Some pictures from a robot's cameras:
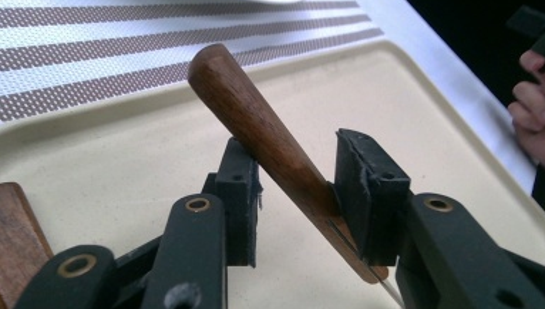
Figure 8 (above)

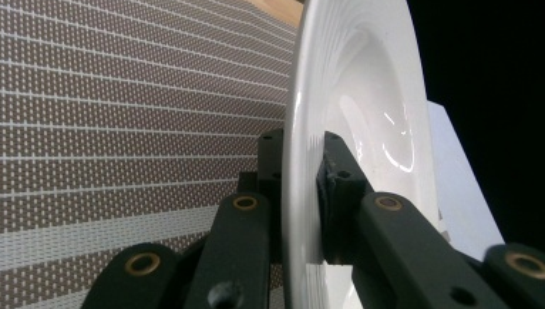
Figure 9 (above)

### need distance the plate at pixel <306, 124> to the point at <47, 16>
5.0 inches

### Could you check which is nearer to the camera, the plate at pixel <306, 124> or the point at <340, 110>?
the plate at pixel <306, 124>

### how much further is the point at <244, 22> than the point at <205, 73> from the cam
1.8 inches

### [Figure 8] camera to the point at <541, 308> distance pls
1.8 inches

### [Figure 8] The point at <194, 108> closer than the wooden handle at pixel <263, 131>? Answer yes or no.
no

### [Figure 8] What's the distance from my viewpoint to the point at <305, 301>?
5.5 inches

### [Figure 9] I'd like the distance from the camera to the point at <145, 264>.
2.5 inches

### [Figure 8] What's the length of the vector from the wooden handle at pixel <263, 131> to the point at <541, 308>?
2.6 inches

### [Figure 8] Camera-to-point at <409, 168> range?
9.5 inches

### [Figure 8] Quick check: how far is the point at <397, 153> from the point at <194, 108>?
6.5 inches

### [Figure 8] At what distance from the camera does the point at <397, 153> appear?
9.6 inches

